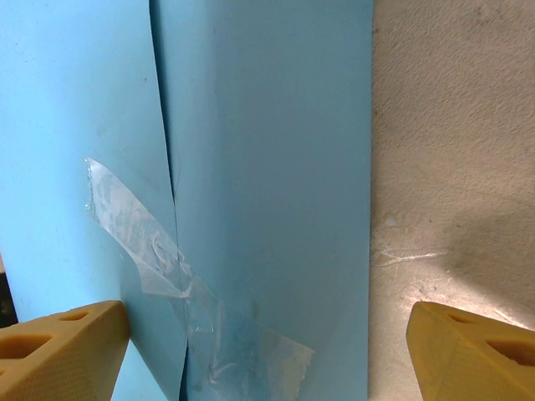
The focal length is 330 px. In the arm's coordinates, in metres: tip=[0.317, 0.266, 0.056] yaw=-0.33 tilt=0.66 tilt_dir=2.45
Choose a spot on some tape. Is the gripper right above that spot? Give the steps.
Tape: pixel (167, 266)
Spot straight below the gripper: (267, 317)
Error right in the image: about -0.018 m
Error up in the image: about 0.018 m
Image right, in the arm's axes = (cos(yaw), sin(yaw)) = (cos(-0.33), sin(-0.33)) = (0.946, -0.324)
Image up, in the arm's axes = (-sin(yaw), cos(yaw)) = (0.324, 0.946)
Move = error right * image right + error up * image up = -0.018 * (0.946, -0.324) + 0.018 * (0.324, 0.946) = (-0.011, 0.023) m
Goal = tip + move = (0.317, 0.266) + (-0.011, 0.023) = (0.306, 0.289) m
Distance to move = sqrt((-0.011)^2 + 0.023^2) = 0.025 m
Lined up (within 0.02 m)? 0.025 >= 0.02, so no
